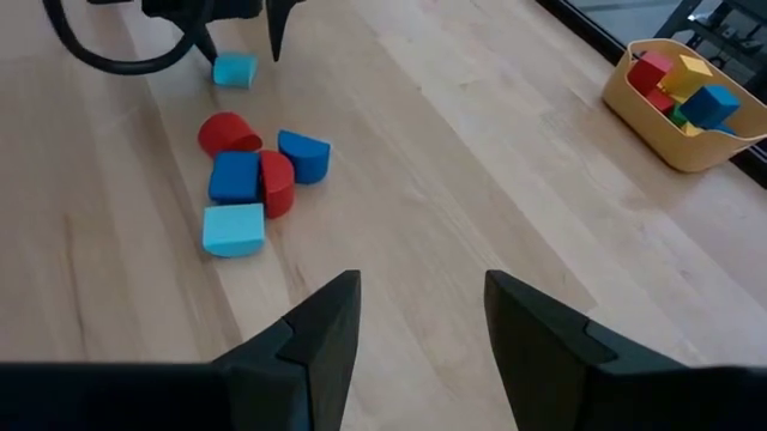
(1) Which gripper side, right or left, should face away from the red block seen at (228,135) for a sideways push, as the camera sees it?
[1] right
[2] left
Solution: [1]
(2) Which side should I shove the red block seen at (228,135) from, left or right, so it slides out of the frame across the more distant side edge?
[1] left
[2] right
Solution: [1]
